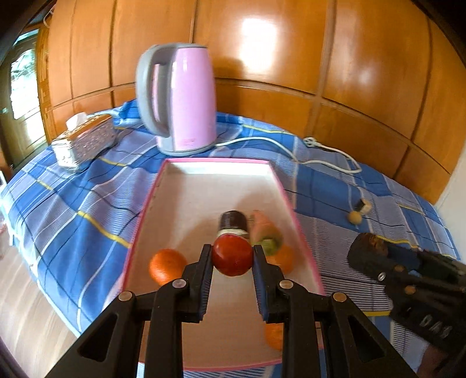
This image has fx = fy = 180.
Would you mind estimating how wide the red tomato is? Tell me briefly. Close to 2.6 cm.
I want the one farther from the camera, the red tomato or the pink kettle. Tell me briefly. The pink kettle is deeper.
